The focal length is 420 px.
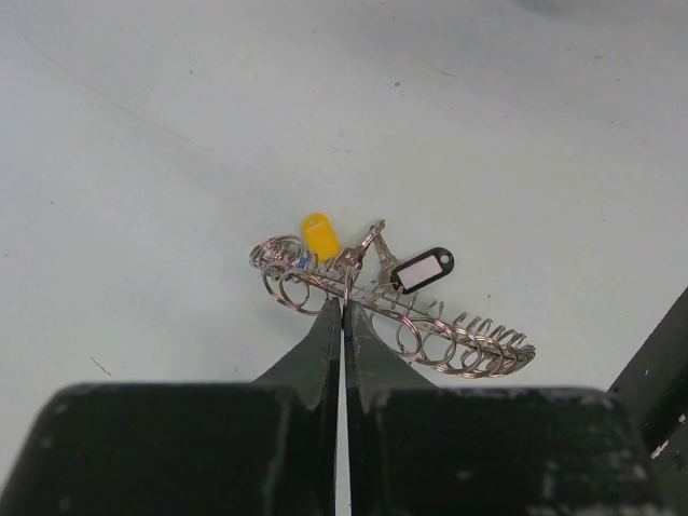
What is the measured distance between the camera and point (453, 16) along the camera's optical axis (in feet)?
1.072

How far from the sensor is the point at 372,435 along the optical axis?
4.5 cm

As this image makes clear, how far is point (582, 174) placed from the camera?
294mm

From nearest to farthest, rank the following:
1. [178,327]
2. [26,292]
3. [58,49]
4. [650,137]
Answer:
1. [650,137]
2. [178,327]
3. [26,292]
4. [58,49]

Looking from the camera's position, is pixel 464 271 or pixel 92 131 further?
pixel 92 131

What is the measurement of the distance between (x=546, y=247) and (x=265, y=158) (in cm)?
22.4

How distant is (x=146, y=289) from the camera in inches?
13.80

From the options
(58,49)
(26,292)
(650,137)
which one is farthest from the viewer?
(58,49)

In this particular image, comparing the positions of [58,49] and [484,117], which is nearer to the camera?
[484,117]

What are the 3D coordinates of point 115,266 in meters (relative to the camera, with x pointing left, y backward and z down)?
(0.195, -0.359, 0.007)

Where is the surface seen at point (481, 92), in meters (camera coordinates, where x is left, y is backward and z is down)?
(-0.103, -0.315, -0.124)

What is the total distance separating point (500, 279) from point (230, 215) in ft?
0.704

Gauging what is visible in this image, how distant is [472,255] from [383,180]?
3.42 inches

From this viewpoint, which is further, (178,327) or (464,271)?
(178,327)

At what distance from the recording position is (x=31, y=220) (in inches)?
15.07

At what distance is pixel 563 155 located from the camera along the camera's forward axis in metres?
0.298

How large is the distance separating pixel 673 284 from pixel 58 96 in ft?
1.733

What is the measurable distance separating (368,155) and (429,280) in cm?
10.7

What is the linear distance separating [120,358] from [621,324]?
380 millimetres

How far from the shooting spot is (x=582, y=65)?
30.3 cm

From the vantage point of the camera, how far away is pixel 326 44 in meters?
0.346

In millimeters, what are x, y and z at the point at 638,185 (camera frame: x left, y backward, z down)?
(-203, -286, -50)

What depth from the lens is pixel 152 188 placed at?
0.362 m
